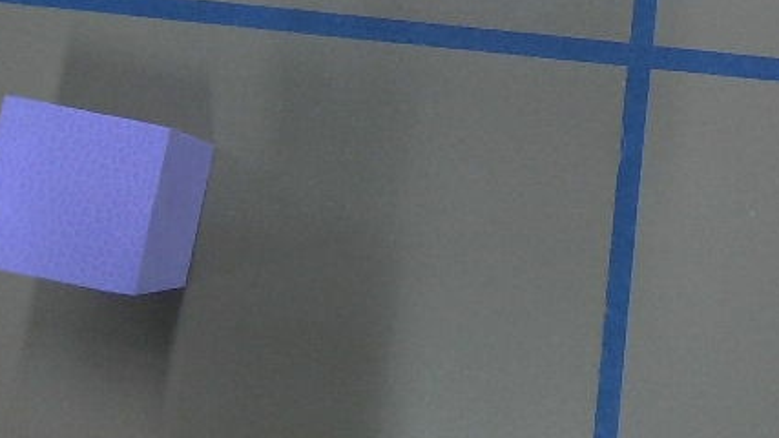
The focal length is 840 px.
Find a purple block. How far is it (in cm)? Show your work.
Pixel: (93, 198)
Opposite edges: (74, 283), (108, 115)
Span in the image = sqrt((108 - 74)**2 + (283 - 115)**2) = 171 px
True span ~ 6.0 cm
Distance from the camera = focal length * true span / span in the image = 840 * 6.0 / 171 = 29.5 cm
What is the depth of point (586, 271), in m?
0.354
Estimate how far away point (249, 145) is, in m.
0.356
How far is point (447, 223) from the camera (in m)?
0.354
